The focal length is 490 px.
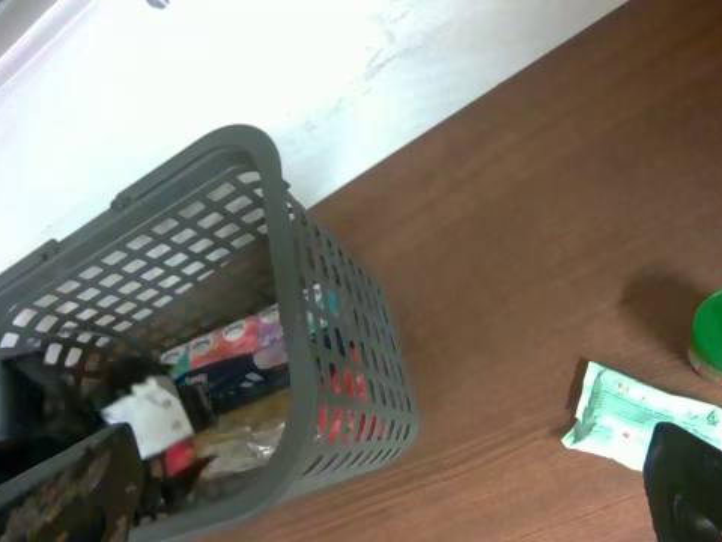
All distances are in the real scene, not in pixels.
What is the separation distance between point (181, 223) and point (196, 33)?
0.603 feet

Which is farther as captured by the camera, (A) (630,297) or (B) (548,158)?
(B) (548,158)

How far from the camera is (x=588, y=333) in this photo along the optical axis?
18.77 inches

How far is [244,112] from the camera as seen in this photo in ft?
1.865

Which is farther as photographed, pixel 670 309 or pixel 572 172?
pixel 572 172

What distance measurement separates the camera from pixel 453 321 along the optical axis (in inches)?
21.91

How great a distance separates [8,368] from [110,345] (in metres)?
0.292

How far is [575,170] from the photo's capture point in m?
0.541

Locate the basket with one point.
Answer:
(282,271)

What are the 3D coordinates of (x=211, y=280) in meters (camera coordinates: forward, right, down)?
(0.581, -0.172, 0.011)

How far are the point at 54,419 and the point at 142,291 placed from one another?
0.654ft

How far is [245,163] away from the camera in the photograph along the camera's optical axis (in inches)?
16.88

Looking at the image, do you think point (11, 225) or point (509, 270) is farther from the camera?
point (11, 225)

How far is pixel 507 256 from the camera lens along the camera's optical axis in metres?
0.549

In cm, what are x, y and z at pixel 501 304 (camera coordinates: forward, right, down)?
(53.4, 15.7, 3.8)

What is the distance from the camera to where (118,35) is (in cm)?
46.4

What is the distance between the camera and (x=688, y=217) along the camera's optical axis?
46.4 centimetres

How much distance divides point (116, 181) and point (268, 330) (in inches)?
10.07
